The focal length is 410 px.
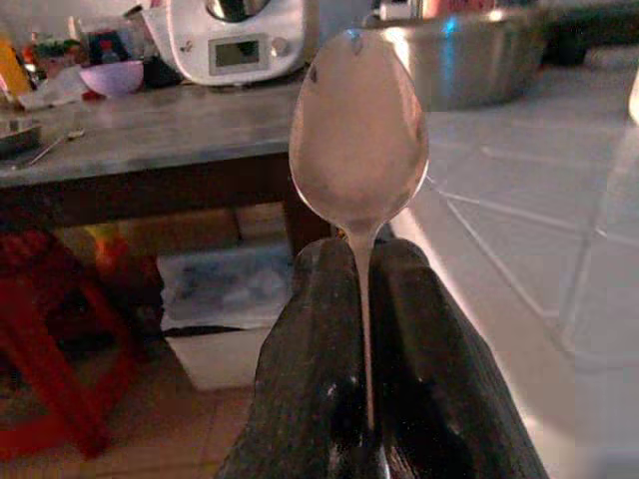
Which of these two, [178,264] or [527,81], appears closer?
[527,81]

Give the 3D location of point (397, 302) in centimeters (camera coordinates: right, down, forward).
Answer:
(1.3, 1.2, 6.9)

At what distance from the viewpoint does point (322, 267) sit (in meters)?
0.086

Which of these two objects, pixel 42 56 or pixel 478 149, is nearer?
pixel 478 149

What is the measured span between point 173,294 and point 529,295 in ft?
3.072

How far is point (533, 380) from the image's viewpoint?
0.505 feet

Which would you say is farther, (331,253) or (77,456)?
(77,456)

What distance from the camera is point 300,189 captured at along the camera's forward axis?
0.391ft

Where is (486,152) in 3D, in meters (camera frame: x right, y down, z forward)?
(0.156, -0.077, 0.378)

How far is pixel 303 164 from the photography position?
11.9cm

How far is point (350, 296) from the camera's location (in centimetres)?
7.2

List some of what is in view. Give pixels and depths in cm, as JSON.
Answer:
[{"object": "metal spoon", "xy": [359, 140], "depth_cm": 11.3}]

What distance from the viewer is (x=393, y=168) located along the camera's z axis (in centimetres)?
11.1

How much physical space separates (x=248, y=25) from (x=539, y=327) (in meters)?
0.840

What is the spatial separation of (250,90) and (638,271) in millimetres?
736

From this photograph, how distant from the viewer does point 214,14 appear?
2.760ft

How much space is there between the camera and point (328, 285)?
75 mm

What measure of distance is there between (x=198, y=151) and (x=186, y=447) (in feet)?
2.426
